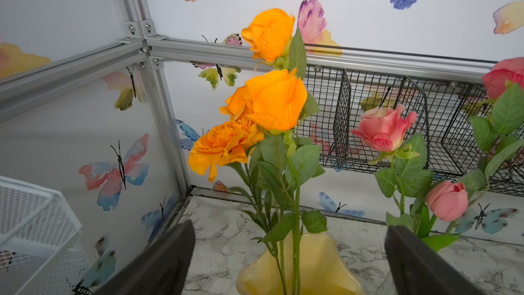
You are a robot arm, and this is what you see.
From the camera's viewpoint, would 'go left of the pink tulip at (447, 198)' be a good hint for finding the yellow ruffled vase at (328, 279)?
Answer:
Yes.
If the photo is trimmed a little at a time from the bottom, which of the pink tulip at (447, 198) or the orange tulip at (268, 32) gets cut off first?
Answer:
The pink tulip.
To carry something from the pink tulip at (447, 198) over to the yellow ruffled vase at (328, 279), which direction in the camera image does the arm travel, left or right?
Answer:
Left.
